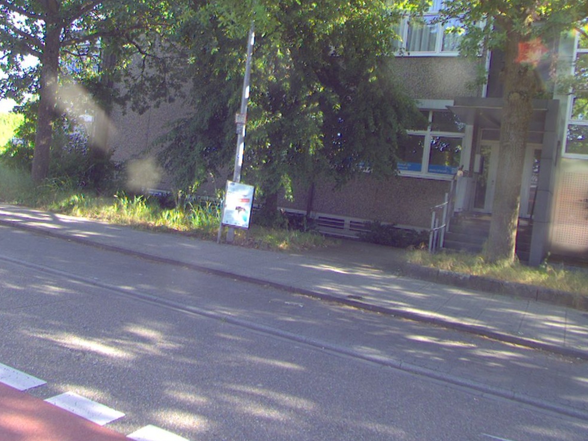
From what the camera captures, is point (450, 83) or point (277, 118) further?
point (450, 83)

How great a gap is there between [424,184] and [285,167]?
705cm

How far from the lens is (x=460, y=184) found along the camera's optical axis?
52.8 ft

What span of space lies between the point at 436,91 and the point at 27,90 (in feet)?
47.0

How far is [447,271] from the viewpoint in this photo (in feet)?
35.1

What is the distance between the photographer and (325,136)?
15.5 meters

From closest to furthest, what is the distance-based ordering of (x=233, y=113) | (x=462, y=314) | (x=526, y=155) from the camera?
(x=462, y=314), (x=526, y=155), (x=233, y=113)

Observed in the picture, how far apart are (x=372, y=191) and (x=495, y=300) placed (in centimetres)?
1056

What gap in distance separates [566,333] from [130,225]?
8577mm

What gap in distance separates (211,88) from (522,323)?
8790 millimetres

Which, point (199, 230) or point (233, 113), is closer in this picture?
point (199, 230)

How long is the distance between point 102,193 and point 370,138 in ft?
28.7

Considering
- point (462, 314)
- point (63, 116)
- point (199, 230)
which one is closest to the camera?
point (462, 314)

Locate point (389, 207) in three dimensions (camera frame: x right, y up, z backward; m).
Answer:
(3.05, 0.42, -20.00)

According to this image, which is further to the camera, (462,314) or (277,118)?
(277,118)

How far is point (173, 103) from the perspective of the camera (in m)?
21.8

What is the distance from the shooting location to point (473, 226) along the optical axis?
1686 cm

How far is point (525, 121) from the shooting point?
35.7 feet

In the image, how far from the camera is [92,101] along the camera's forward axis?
22.0 metres

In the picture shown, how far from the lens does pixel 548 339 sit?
781 cm

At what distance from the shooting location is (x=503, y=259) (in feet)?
36.1

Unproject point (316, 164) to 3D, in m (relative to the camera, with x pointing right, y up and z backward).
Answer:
(0.53, 1.34, -14.76)

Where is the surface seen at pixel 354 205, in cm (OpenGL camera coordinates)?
(198, 51, -2044)
